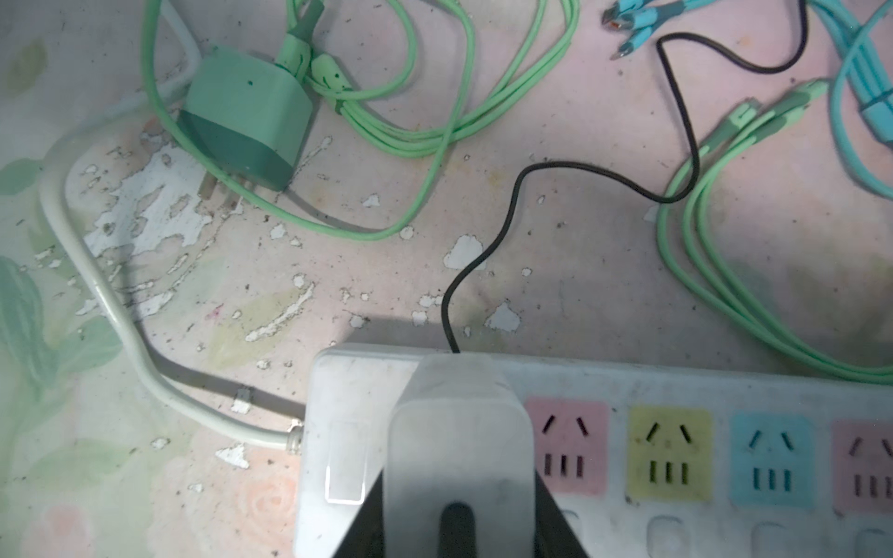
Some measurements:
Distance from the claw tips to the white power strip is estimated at 0.103 meters.
